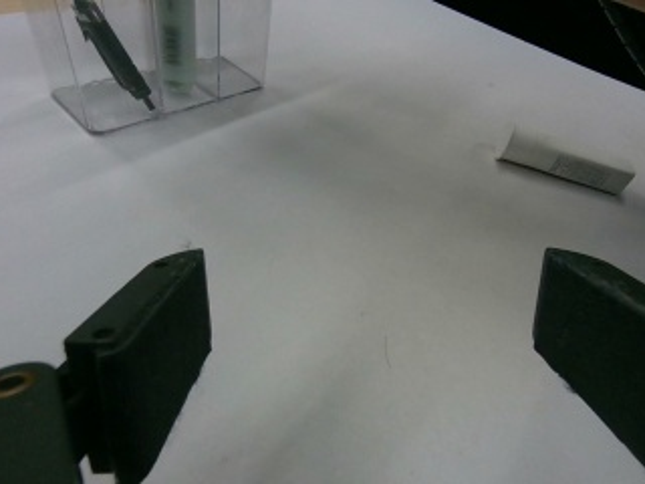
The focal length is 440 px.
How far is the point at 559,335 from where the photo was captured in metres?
0.09

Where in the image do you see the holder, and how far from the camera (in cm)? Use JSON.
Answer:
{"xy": [232, 51], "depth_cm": 27.9}

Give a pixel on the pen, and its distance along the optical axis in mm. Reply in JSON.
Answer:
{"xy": [111, 47], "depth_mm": 225}

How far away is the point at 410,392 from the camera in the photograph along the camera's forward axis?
17.0cm

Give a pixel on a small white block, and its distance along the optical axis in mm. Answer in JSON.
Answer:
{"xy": [567, 160], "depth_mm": 288}

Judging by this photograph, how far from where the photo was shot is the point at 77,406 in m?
0.06

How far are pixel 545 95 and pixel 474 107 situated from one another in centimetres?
9.8

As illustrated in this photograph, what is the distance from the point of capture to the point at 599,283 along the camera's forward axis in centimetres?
8.0

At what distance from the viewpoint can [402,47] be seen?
0.43 meters

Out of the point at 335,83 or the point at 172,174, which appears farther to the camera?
the point at 335,83

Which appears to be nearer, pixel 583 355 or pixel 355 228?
pixel 583 355

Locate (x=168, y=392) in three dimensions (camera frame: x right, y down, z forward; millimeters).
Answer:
(-27, 26, 78)

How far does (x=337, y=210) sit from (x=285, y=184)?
34 millimetres

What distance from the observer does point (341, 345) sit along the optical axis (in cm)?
18.0

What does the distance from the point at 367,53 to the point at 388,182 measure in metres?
0.19

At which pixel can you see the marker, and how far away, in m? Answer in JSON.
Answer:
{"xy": [176, 47], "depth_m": 0.250}

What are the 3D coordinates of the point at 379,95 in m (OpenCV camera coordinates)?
(0.046, -0.116, 0.345)

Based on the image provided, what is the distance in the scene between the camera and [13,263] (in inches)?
7.24

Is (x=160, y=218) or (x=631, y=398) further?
(x=160, y=218)

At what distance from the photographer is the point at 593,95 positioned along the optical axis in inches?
16.62

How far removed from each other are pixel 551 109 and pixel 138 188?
348 mm
